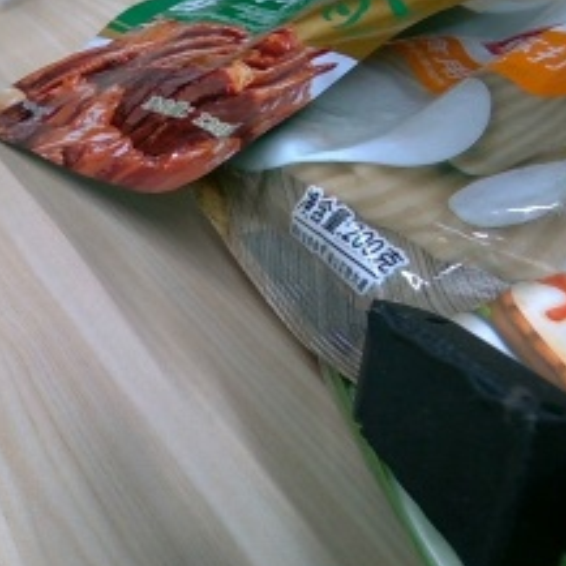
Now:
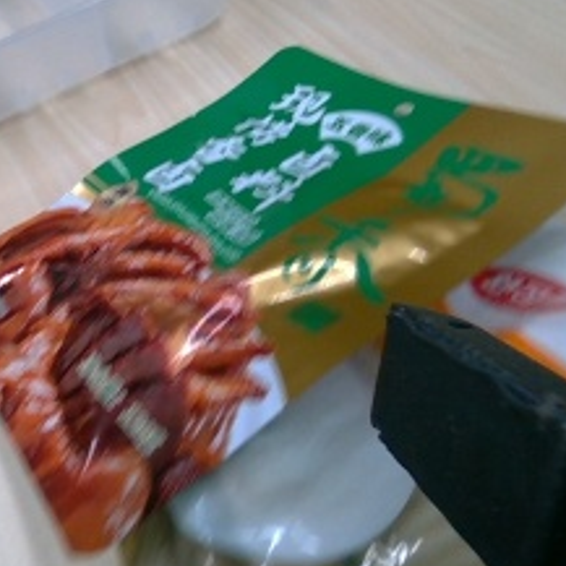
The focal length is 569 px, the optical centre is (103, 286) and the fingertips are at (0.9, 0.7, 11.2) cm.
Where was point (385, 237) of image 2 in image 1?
out of view
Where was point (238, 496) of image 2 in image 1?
[326, 142]
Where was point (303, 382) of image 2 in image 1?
[369, 51]
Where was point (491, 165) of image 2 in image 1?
out of view
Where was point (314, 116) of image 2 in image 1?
out of view
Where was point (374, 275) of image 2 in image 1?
[408, 4]
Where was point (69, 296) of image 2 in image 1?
[116, 80]
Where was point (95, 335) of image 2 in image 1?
[152, 85]
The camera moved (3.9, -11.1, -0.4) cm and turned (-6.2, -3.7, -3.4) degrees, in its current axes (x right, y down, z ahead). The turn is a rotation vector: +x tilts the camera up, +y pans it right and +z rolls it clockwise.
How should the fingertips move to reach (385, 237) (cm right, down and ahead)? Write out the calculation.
Match in image 1: out of view, so can't triangulate
Depth by eye ≈ 19.6 cm
Right of the camera = (x − centre x) × depth / focal length = (385 − 103) × 19.6 / 569 = 9.7 cm
Down from the camera = (y − centre y) × depth / focal length = (237 − 286) × 19.6 / 569 = -1.7 cm
Offset = (right, down, depth) − fingertips = (9.7, -1.7, 19.6) − (0.9, 0.7, 11.2) = (8.8, -2.4, 8.4) cm
Would closing now pinch that exact spot? no
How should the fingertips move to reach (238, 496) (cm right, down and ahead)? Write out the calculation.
Match in image 1: (326, 142)
Lens distortion: small
Without the rotation = (326, 142) rotated by (6.2, 3.7, 3.4) degrees = (389, 85)
Shift in y = 85 − 496 = -411 px
Pixels from centre = 85 − 286 = -201 px
Depth = (focal length × move down − pixels from centre × move ahead) / shift = (569 × (-11.1) − (-201) × (-0.4)) / (-411) = (-6315.9 − 80.4) / (-411) = -6396.3 / (-411) = 15.6 cm
Right of the camera = (x − centre x) × depth / focal length = (238 − 103) × 15.6 / 569 = 3.7 cm
Down from the camera = (y − centre y) × depth / focal length = (496 − 286) × 15.6 / 569 = 5.8 cm
Offset = (right, down, depth) − fingertips = (3.7, 5.8, 15.6) − (0.9, 0.7, 11.2) = (2.8, 5.1, 4.4) cm
Would closing now pinch that exact spot? no
